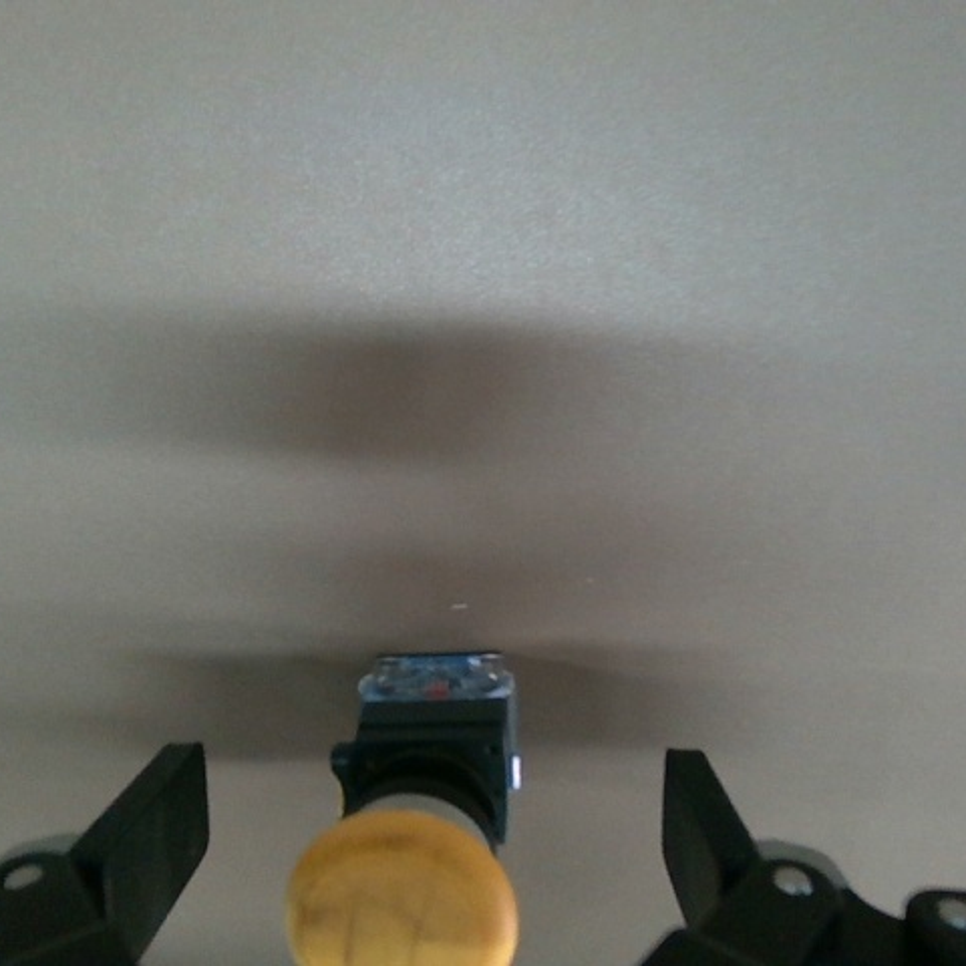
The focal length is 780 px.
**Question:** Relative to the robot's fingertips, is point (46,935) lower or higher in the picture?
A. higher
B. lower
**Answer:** B.

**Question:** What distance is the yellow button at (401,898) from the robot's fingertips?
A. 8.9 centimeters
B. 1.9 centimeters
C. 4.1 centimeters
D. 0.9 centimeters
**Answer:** C.

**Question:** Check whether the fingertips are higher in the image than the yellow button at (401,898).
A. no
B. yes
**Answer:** B.

